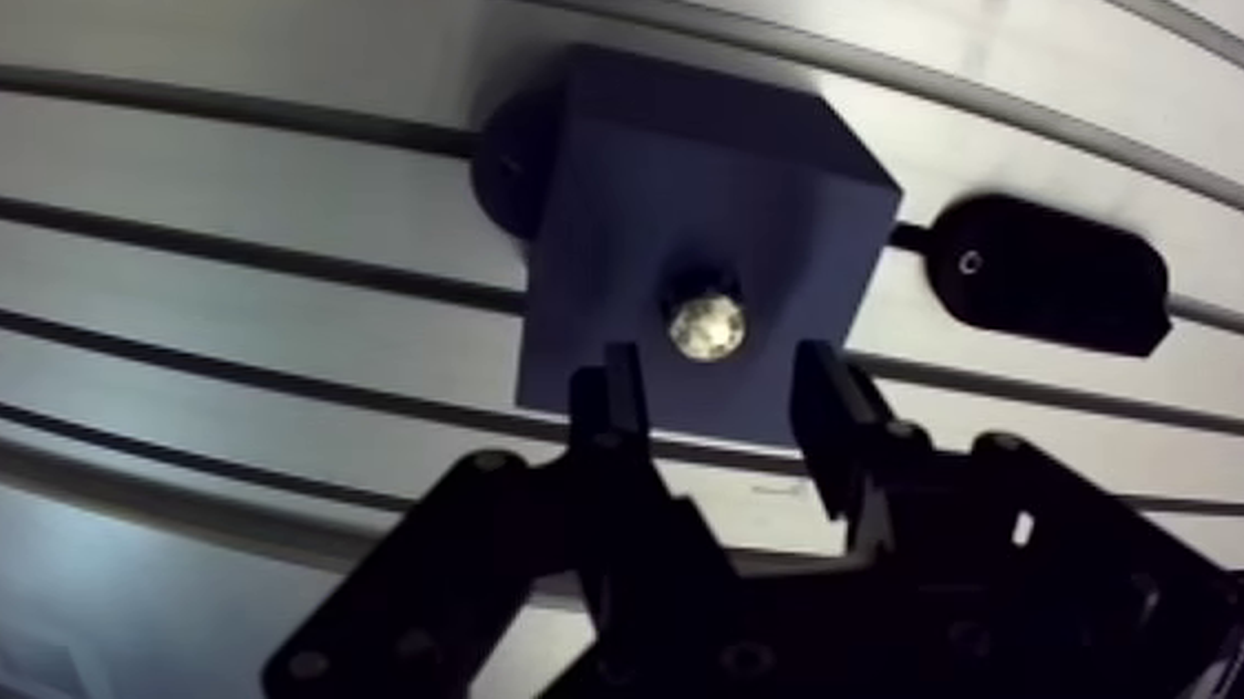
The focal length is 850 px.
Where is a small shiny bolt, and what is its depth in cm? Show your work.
Location: (705, 321)
Edge pixels: (669, 327), (744, 327)
Span in pixels = 744 - 669 = 75 px
True span: about 1.7 cm
Distance from the camera = focal length * true span / span in pixels = 850 * 1.7 / 75 = 19.3 cm
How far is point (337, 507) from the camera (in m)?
0.322
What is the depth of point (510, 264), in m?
0.266
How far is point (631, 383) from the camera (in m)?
0.156
